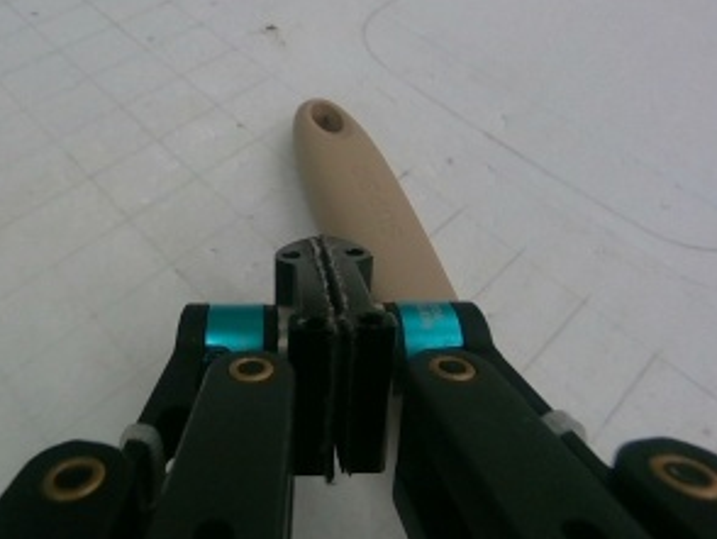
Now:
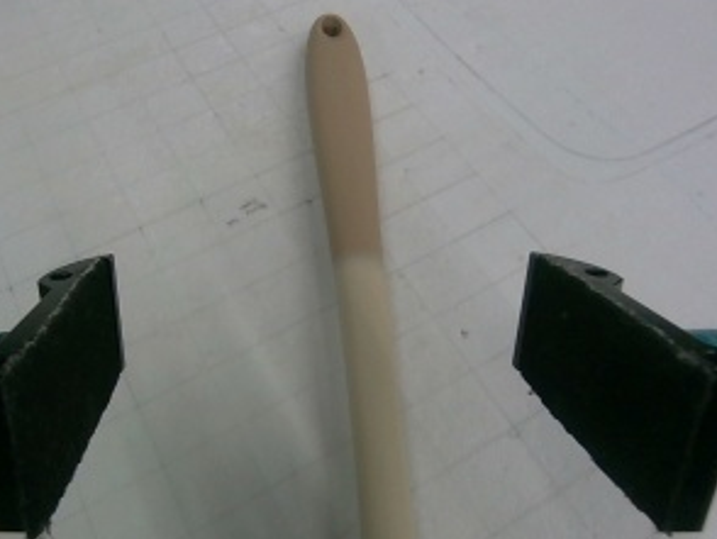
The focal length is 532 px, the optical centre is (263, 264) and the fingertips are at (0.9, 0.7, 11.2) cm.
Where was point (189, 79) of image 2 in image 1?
[123, 221]
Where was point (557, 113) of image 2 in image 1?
[639, 193]
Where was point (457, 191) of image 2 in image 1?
[573, 336]
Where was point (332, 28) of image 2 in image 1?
[327, 119]
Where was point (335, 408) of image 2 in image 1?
out of view
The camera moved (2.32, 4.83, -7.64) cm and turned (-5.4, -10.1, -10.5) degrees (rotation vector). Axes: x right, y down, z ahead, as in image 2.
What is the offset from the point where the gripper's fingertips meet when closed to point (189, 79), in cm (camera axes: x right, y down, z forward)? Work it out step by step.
In image 1: (123, 221)
Lens distortion: small
Without the rotation = (123, 221) rotated by (5.4, 10.1, 10.5) degrees = (233, 156)
Disparity in y = 156 − 79 = 77 px
Pixels from centre = 156 − 264 = -108 px
Depth = (focal length × move down − pixels from centre × move ahead) / disparity = (532 × 4.83 − (-108) × (-7.64)) / 77 = (2569.56 − 825.12) / 77 = 1744.44 / 77 = 22.7 cm
Right of the camera = (x − centre x) × depth / focal length = (189 − 263) × 22.7 / 532 = -3.2 cm
Down from the camera = (y − centre y) × depth / focal length = (79 − 264) × 22.7 / 532 = -7.9 cm
Offset = (right, down, depth) − fingertips = (-3.2, -7.9, 22.7) − (0.9, 0.7, 11.2) = (-4.1, -8.6, 11.5) cm
Would closing now pinch that exact spot? no
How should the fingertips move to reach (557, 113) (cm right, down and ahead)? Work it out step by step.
In image 1: (639, 193)
Lens distortion: small
Without the rotation = (639, 193) rotated by (5.4, 10.1, 10.5) degrees = (821, 218)
Disparity in x = 821 − 557 = 264 px
Pixels from centre = 821 − 263 = 558 px
Depth = (focal length × move right − pixels from centre × move ahead) / disparity = (532 × 2.32 − 558 × (-7.64)) / 264 = (1234.24 − (-4263.12)) / 264 = 5497.36 / 264 = 20.8 cm
Right of the camera = (x − centre x) × depth / focal length = (557 − 263) × 20.8 / 532 = 11.5 cm
Down from the camera = (y − centre y) × depth / focal length = (113 − 264) × 20.8 / 532 = -5.9 cm
Offset = (right, down, depth) − fingertips = (11.5, -5.9, 20.8) − (0.9, 0.7, 11.2) = (10.6, -6.6, 9.6) cm
Would closing now pinch that exact spot? no
